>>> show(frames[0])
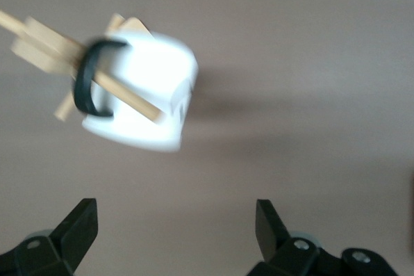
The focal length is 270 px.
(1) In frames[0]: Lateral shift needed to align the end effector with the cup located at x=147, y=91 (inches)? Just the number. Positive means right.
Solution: -1.1
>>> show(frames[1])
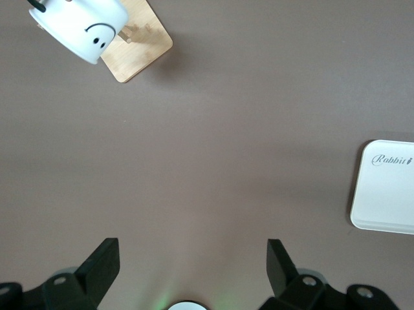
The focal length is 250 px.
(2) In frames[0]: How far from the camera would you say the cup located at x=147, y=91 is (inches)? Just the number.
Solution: 8.7
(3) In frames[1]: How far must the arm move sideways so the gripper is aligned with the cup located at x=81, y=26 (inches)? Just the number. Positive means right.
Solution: -5.9
